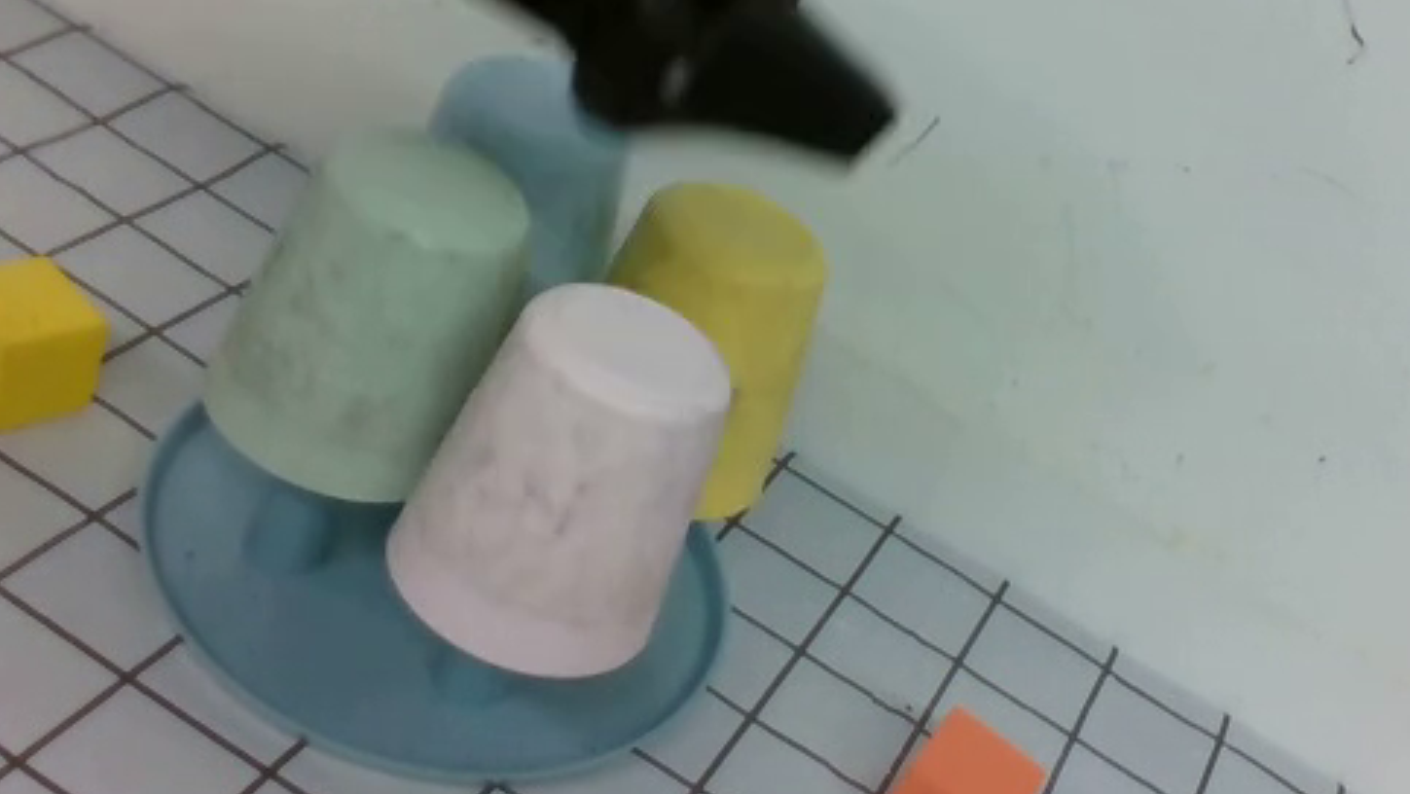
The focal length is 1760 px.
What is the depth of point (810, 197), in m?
0.548
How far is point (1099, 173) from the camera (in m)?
0.510
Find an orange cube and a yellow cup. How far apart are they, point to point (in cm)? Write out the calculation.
Orange cube: pixel (964, 792), depth ≈ 46.5 cm
Yellow cup: pixel (710, 252), depth ≈ 44.5 cm
Gap in the image plane ≈ 15.6 cm
Depth gap = 46.5 - 44.5 = 2.0 cm
Total distance = √(gap in the image plane² + depth gap²) = √(15.6² + 2.0²) = 15.7 cm
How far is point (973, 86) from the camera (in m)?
0.512
